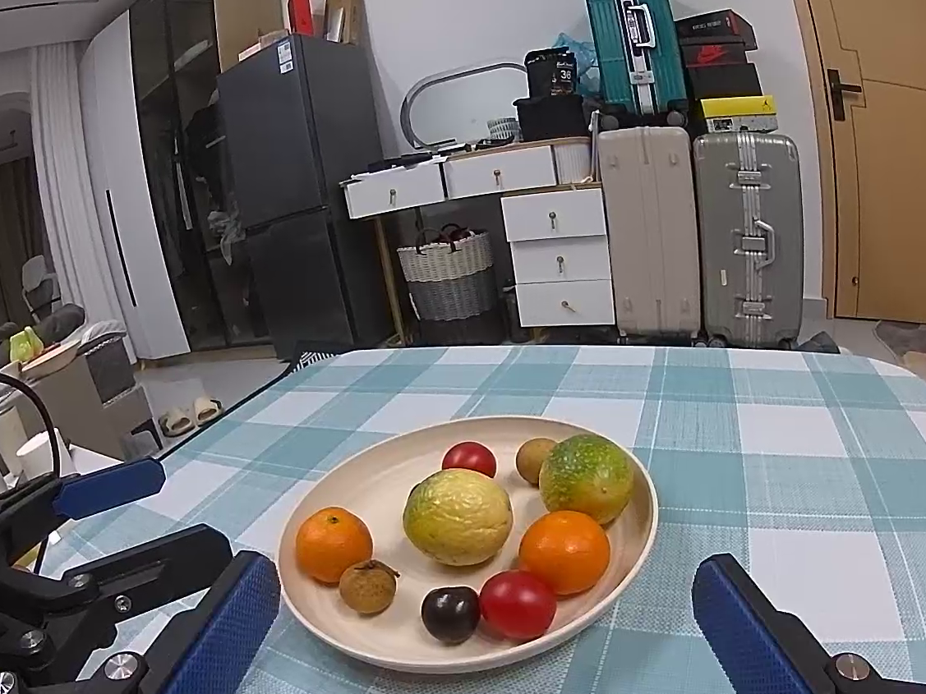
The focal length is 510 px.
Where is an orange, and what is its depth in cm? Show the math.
Position in the image: (565, 547)
Endpoints: (531, 525), (600, 575)
Size in the image = √((600 - 531)² + (575 - 525)²) = 85 px
Actual size ≈ 4.2 cm
Distance from the camera = focal length × actual size / size in the image = 510 × 4.2 / 85 = 25.2 cm
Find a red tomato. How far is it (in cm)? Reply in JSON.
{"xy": [519, 606], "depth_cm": 21.5}
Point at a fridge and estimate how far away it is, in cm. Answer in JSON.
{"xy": [296, 106], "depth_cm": 179.2}
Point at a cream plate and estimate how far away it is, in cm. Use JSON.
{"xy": [373, 484], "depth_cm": 35.4}
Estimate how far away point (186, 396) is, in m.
2.384
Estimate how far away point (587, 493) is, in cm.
26.0
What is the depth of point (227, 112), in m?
1.909
